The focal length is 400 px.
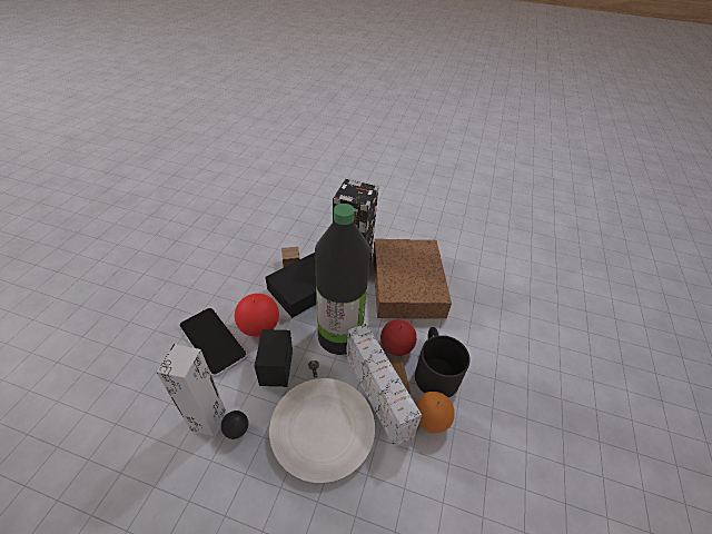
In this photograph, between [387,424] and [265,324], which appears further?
[265,324]

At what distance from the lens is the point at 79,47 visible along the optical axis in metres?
1.84

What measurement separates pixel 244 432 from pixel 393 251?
473mm

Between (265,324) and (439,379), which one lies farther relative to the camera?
(265,324)

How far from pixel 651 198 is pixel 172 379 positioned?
4.394 feet

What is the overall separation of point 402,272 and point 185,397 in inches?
18.87

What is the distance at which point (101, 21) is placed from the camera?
211.4 centimetres

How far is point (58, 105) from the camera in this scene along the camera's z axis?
1.43 meters

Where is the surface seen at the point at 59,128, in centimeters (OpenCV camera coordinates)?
(-96.8, -45.2, 131.9)

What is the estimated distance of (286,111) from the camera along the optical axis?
147.9 centimetres

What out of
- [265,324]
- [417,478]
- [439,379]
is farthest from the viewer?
[265,324]

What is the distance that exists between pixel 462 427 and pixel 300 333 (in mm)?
342

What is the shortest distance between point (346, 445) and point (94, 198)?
0.93m

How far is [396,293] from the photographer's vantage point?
2.677 feet

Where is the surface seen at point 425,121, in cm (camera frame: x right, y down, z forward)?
(25.4, -53.0, 147.4)

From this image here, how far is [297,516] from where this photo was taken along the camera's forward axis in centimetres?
57.9

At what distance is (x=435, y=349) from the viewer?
74.6cm

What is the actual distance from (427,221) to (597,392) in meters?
0.54

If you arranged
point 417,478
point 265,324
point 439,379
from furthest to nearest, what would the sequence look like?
point 265,324 > point 439,379 > point 417,478

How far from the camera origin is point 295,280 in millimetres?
842

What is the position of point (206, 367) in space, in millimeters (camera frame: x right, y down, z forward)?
(-214, 144, 578)

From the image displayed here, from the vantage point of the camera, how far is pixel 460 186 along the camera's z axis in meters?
1.19
